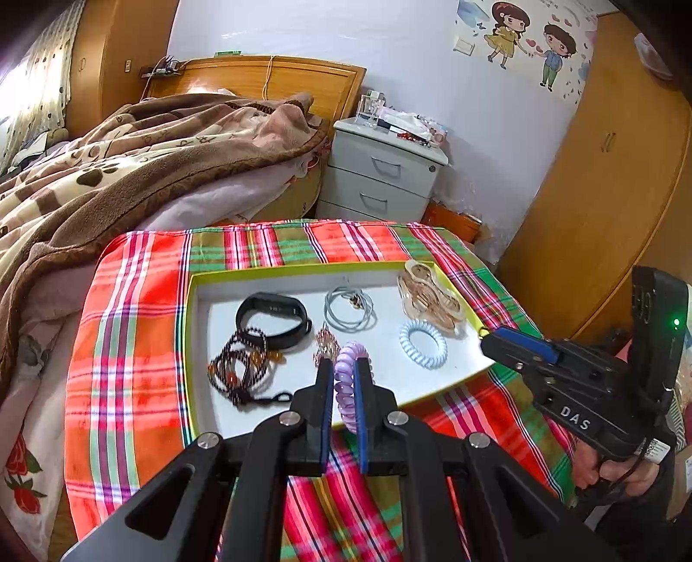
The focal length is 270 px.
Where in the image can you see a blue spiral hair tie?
(423,344)

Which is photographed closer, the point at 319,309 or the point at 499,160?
the point at 319,309

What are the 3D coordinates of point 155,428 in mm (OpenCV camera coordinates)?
(-135, 95, 141)

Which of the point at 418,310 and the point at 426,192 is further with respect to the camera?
the point at 426,192

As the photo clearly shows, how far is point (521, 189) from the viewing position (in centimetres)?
109.2

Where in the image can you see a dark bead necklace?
(242,372)

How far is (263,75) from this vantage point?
37.80 inches

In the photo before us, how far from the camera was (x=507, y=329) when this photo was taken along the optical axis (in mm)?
181

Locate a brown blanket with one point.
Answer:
[130, 164]

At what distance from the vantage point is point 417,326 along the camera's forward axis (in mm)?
272

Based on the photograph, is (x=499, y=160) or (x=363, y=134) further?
(x=499, y=160)

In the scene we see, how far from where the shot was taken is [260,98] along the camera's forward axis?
103.9 cm

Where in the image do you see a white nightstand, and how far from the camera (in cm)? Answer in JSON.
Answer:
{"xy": [385, 173], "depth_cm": 83.5}

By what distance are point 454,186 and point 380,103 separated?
50.1 centimetres

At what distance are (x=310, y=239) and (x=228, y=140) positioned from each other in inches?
16.70

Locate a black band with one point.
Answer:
(275, 318)

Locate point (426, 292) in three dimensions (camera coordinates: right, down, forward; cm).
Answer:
(8.8, -0.5, 26.9)

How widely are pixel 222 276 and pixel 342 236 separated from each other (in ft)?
0.595

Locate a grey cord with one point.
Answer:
[348, 309]

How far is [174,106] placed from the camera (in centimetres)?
80.8

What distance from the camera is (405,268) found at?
0.957 ft

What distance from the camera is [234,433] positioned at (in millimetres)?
160

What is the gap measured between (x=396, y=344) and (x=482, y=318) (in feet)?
0.497
